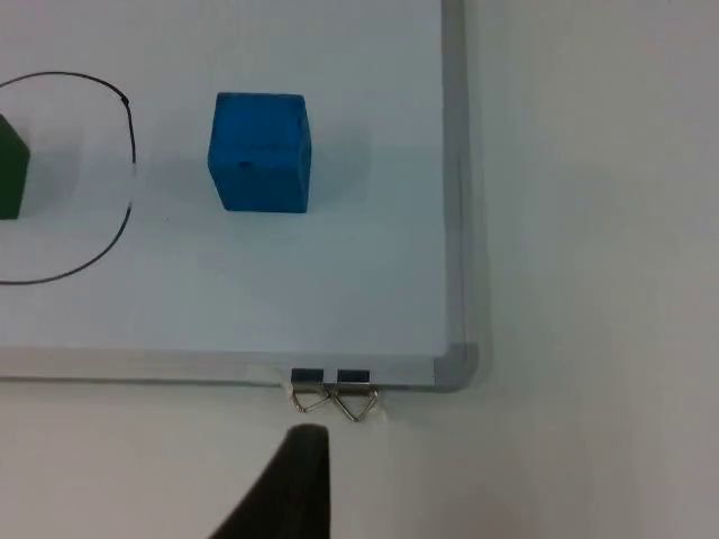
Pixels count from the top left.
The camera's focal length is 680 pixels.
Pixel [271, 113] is 6 cm above the table.
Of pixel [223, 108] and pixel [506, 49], pixel [506, 49] is lower.
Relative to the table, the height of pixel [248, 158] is 6 cm.
